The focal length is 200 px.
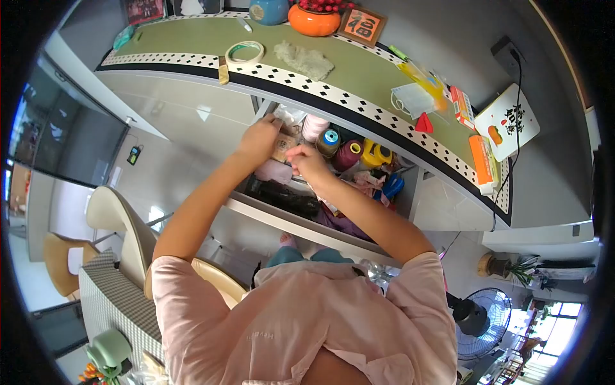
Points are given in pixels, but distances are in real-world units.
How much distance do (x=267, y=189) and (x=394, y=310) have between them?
35.9 cm

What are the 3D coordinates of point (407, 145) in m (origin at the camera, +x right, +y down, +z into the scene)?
(0.224, -0.108, 0.383)

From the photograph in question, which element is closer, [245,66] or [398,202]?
[245,66]

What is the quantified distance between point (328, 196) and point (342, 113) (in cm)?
17.7

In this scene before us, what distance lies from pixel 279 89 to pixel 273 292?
0.392 metres

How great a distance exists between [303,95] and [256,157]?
16.7 cm

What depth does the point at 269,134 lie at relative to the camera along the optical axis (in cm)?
33.4

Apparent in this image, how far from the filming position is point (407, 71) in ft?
1.321

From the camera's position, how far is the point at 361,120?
0.376 metres

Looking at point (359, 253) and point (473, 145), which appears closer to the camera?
point (359, 253)

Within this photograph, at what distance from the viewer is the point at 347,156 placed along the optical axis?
1.356ft

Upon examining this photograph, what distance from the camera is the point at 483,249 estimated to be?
1.401m

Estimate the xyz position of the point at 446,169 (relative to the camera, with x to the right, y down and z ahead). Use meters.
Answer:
(0.337, -0.059, 0.384)

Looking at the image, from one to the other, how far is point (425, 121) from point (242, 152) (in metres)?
0.403

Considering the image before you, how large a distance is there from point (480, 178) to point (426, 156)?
0.688 feet

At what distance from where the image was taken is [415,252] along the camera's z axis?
289 mm

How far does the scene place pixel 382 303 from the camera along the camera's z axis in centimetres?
25.2

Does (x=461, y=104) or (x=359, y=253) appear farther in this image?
(x=461, y=104)

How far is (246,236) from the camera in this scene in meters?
1.411

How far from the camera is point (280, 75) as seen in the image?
0.368 m

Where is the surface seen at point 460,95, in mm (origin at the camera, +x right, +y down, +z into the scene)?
(474, -303, 407)
